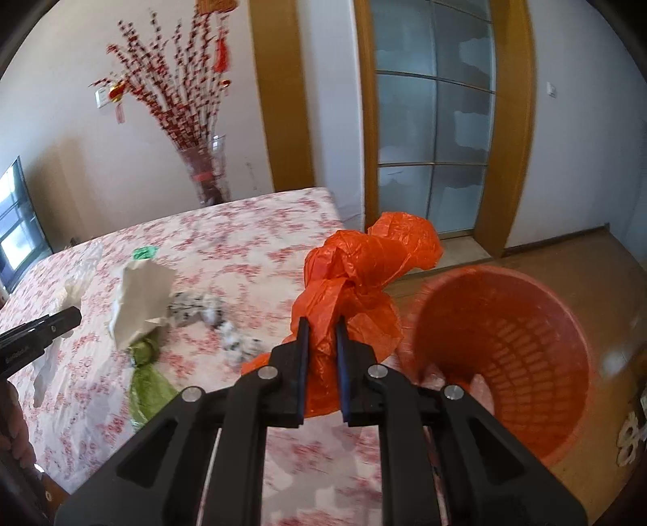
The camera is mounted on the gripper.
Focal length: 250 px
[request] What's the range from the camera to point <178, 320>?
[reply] about 0.25 metres
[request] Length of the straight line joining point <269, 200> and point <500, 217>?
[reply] about 1.50 metres
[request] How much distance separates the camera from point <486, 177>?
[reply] about 1.32 metres
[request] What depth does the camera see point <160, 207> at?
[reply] about 0.88 metres
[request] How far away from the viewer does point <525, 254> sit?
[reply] about 1.43 metres
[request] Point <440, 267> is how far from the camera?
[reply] about 1.41 metres
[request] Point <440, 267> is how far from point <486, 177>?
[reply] about 0.71 metres
